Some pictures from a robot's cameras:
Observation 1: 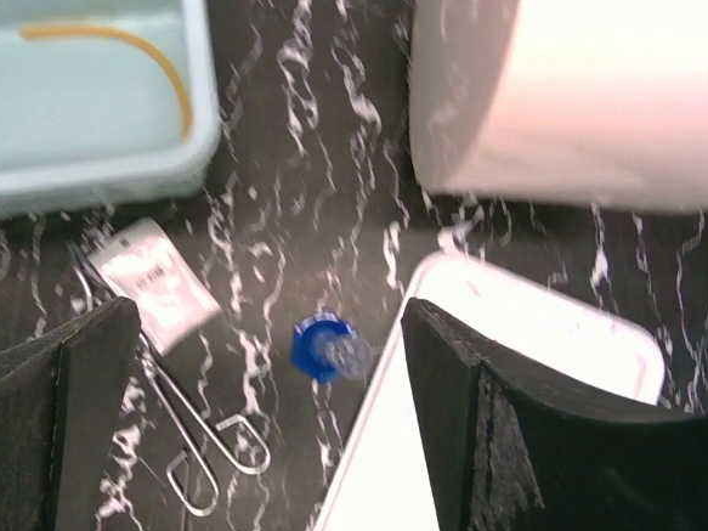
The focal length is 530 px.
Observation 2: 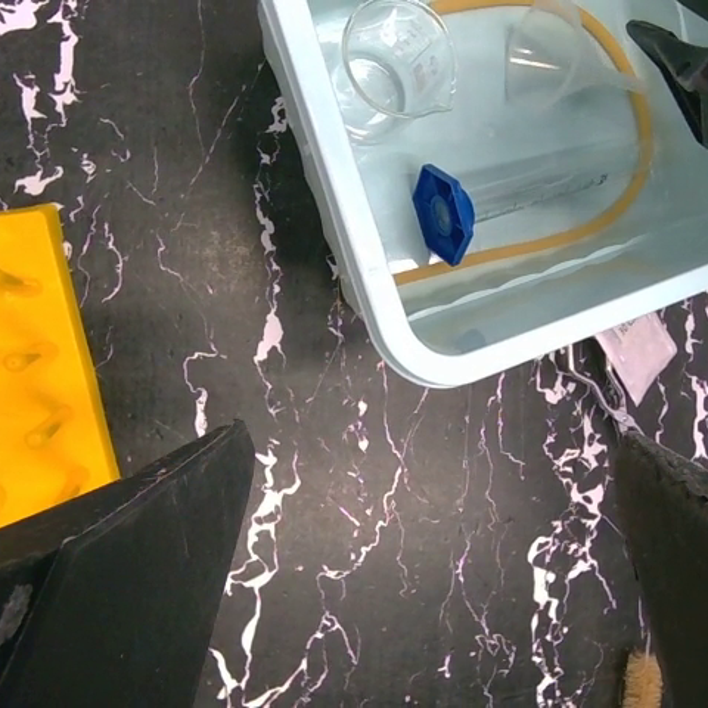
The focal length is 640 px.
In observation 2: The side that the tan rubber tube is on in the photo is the right.
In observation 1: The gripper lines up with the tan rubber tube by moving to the left.
